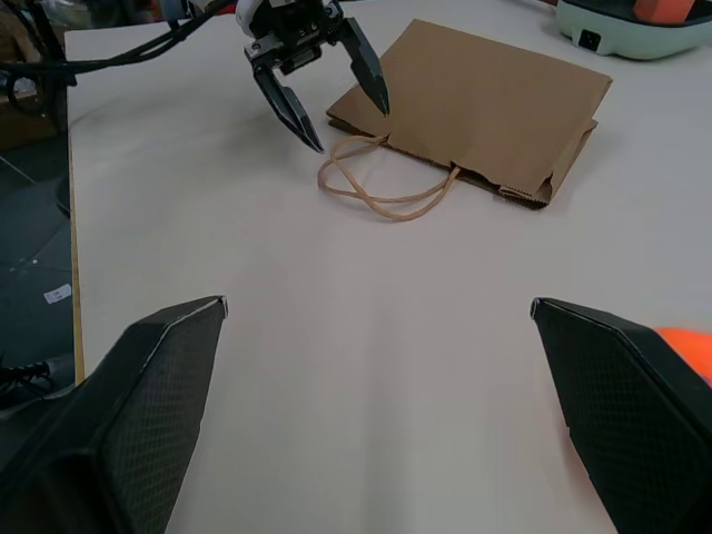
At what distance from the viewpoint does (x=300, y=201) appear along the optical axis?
0.32 meters

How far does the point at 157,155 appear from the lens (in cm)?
34.7

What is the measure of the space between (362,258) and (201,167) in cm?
15.4

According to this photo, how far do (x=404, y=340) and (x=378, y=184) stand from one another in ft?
0.46

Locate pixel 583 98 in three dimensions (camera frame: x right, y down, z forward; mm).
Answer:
(186, -133, 344)

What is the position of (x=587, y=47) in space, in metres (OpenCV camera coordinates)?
(0.283, -0.260, 0.514)

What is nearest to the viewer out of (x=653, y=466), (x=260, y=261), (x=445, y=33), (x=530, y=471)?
(x=653, y=466)

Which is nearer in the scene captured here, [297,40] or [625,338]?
[625,338]

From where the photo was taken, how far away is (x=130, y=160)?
34.3 cm

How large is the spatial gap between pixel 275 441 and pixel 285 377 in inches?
1.26

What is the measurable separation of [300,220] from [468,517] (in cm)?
20.1

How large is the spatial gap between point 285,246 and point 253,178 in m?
0.08

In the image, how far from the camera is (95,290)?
25.4 centimetres

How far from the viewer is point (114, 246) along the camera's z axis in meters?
0.28

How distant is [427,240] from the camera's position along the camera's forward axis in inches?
11.38

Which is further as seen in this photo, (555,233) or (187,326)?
(555,233)

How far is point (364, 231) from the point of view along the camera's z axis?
0.972 feet

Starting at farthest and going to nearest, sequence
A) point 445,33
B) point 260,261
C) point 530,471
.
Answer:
point 445,33 → point 260,261 → point 530,471

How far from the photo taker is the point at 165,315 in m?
0.08

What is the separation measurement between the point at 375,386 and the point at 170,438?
158 millimetres

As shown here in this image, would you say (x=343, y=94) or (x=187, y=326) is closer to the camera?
(x=187, y=326)

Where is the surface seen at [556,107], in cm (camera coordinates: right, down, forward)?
(16.4, -12.6, 34.4)

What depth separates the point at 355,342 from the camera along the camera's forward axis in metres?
0.24
